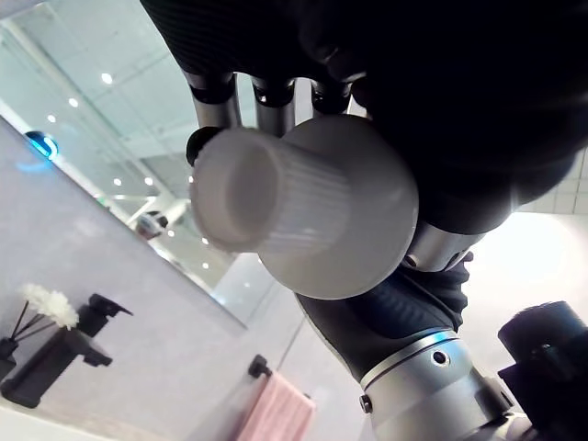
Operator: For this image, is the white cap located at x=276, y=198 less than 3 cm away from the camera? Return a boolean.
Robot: False
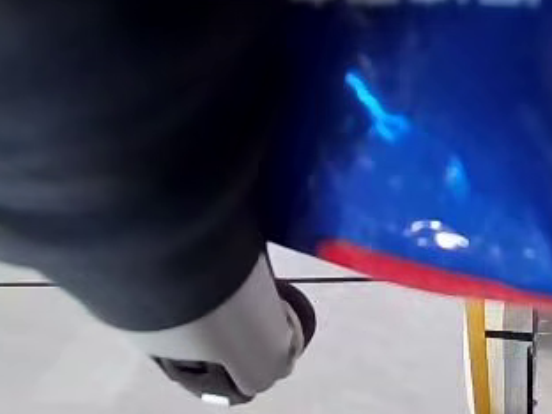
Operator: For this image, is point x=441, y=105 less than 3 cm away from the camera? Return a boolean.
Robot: False
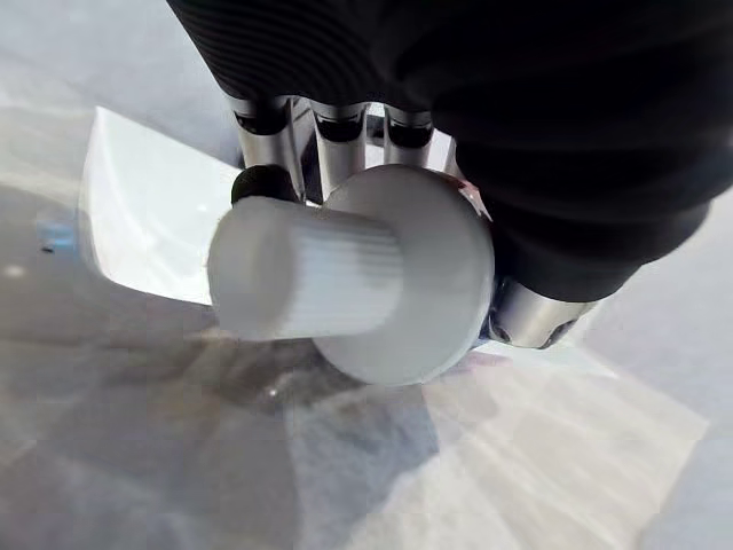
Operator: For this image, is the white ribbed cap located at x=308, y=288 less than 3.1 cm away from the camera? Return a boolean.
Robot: False
